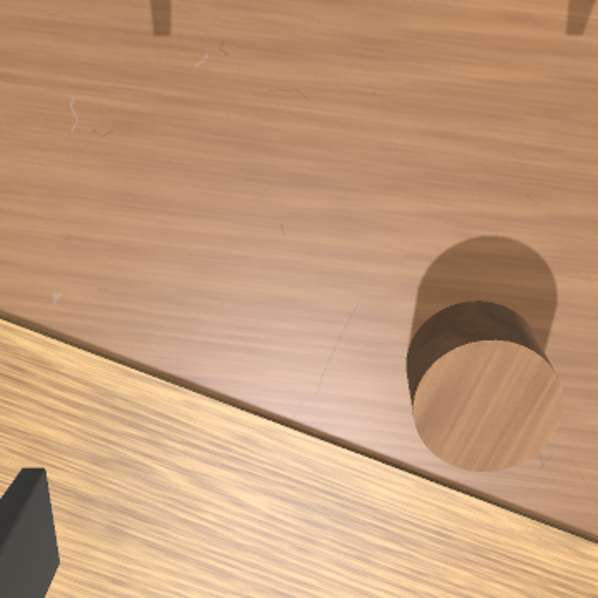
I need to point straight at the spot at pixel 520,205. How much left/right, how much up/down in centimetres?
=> 5.3 cm to the right and 2.5 cm up
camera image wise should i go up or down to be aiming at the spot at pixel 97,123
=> up
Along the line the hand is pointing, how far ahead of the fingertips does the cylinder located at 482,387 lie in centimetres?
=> 8.0 cm
